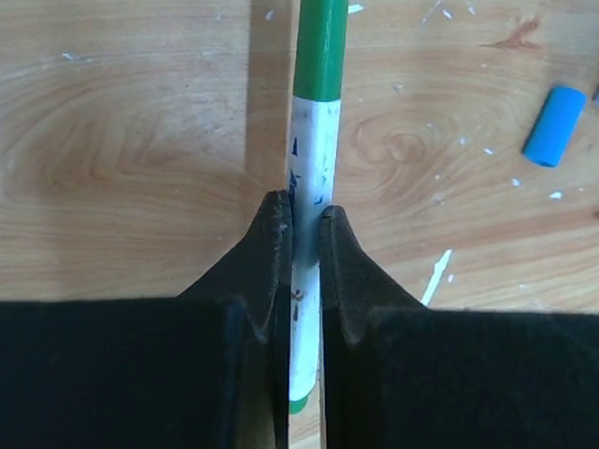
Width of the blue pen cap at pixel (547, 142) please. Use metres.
Roughly 0.014 m

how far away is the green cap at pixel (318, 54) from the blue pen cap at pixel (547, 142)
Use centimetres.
Roughly 11.5 cm

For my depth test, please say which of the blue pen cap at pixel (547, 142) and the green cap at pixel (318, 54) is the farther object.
The blue pen cap

